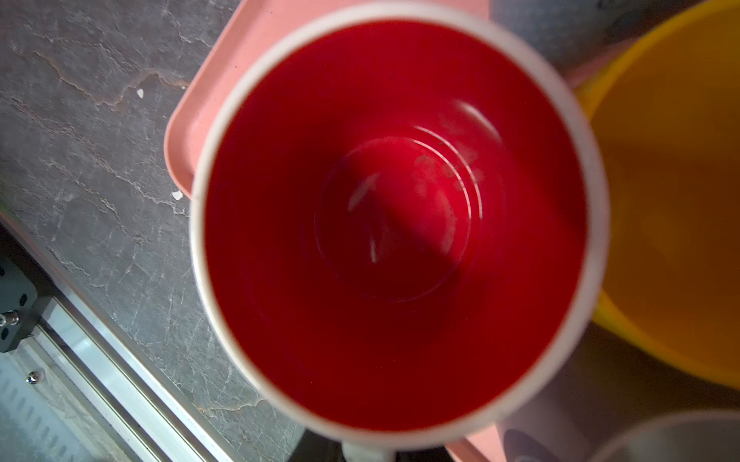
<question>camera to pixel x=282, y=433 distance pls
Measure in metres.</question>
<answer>Approx. 0.187 metres</answer>
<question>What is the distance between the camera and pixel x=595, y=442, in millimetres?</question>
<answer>Approx. 74 millimetres</answer>
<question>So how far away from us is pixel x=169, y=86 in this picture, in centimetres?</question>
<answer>Approx. 19.5 centimetres</answer>
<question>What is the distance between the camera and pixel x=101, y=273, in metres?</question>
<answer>Approx. 0.211 metres</answer>
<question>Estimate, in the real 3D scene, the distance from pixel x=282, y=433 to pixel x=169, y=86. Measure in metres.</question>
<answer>Approx. 0.254 metres</answer>
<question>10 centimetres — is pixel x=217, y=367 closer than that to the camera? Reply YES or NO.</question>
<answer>NO</answer>
